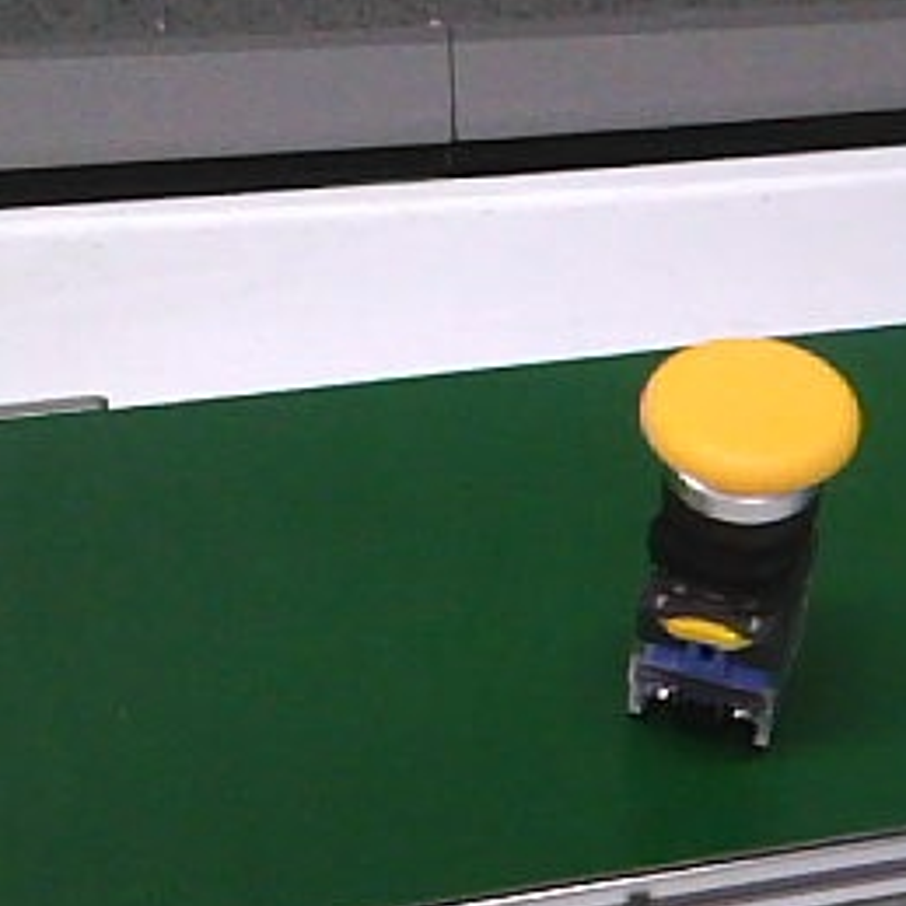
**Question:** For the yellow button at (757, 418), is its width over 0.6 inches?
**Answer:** Yes

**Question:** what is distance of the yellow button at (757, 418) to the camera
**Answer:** ~28.6 centimeters

